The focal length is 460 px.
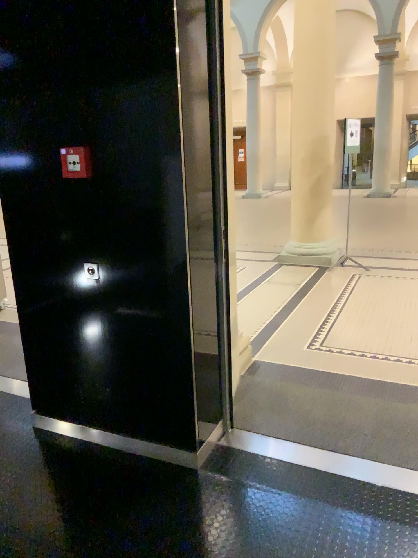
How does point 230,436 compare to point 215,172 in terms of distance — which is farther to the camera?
point 230,436

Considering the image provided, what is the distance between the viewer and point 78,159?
206 cm

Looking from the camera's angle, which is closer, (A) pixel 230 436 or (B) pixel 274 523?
(B) pixel 274 523

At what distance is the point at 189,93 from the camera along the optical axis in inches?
74.9

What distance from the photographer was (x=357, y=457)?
2.27 m

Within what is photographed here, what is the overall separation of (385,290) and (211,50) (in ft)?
11.7

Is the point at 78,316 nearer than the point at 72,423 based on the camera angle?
Yes

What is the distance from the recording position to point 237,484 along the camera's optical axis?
2.12 metres

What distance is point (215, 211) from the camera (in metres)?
2.23

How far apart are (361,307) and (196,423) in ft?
8.59

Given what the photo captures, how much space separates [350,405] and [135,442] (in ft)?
4.19

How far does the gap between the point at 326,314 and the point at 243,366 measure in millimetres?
1354

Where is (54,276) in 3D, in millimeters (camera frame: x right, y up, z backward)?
(-778, -20, -2340)

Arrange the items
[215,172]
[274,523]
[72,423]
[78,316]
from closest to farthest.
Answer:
1. [274,523]
2. [215,172]
3. [78,316]
4. [72,423]

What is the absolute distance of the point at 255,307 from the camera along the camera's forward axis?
4.59 meters

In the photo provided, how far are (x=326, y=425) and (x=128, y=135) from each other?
72.2 inches

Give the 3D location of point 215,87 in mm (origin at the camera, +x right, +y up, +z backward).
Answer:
(34, 839, -2092)

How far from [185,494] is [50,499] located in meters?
0.62

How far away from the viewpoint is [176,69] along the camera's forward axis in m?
1.83

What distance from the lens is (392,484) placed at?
82.2 inches

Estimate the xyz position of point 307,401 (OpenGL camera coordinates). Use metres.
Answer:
(0.60, -0.78, -2.81)

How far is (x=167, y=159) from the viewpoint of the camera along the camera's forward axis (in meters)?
1.91

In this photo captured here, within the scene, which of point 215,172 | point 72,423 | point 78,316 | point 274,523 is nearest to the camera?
point 274,523
